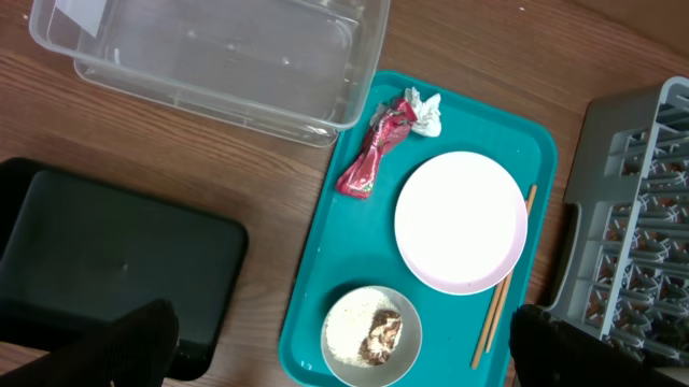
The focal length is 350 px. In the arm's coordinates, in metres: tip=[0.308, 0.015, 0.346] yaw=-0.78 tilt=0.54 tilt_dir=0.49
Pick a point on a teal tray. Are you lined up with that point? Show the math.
Teal tray: pixel (352, 258)
Spot straight below the gripper: (294, 236)
Gap right in the picture ≈ 0.076 m
Gap up in the picture ≈ -0.028 m
Picture right, in the arm's axes = (cos(yaw), sin(yaw)) = (cos(-0.78), sin(-0.78)) = (0.711, -0.703)
Picture up, in the arm's axes = (-sin(yaw), cos(yaw)) = (0.703, 0.711)
Move = gap right × picture right + gap up × picture up = 0.076 × (0.711, -0.703) + (-0.028) × (0.703, 0.711) = (0.034, -0.073) m
Goal = tip + move = (0.308, 0.015) + (0.034, -0.073) = (0.342, -0.058) m
Distance to move = √(0.034² + (-0.073)²) = 0.081 m
Lined up (within 0.02 m)? 0.081 ≥ 0.02, so no
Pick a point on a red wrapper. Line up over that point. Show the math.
Red wrapper: pixel (389, 132)
Spot straight below the gripper: (294, 236)
Gap right in the picture ≈ 0.110 m
Gap up in the picture ≈ 0.127 m
Picture right, in the arm's axes = (cos(yaw), sin(yaw)) = (cos(-0.78), sin(-0.78)) = (0.711, -0.703)
Picture up, in the arm's axes = (-sin(yaw), cos(yaw)) = (0.703, 0.711)
Move = gap right × picture right + gap up × picture up = 0.110 × (0.711, -0.703) + 0.127 × (0.703, 0.711) = (0.167, 0.013) m
Goal = tip + move = (0.308, 0.015) + (0.167, 0.013) = (0.475, 0.028) m
Distance to move = √(0.167² + 0.013²) = 0.168 m
Lined up before moving (within 0.02 m)? 0.168 ≥ 0.02, so no
